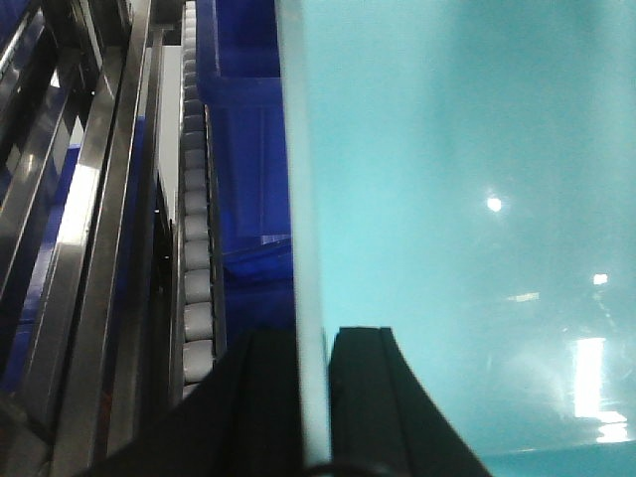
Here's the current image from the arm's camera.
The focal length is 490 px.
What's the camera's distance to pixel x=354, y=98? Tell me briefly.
The estimated depth of pixel x=354, y=98 from the camera is 214 mm.
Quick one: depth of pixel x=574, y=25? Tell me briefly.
In camera coordinates, pixel x=574, y=25 has a depth of 211 mm.
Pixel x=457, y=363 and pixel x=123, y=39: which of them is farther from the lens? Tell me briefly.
Of pixel x=457, y=363 and pixel x=123, y=39, the one sitting further away is pixel x=123, y=39.
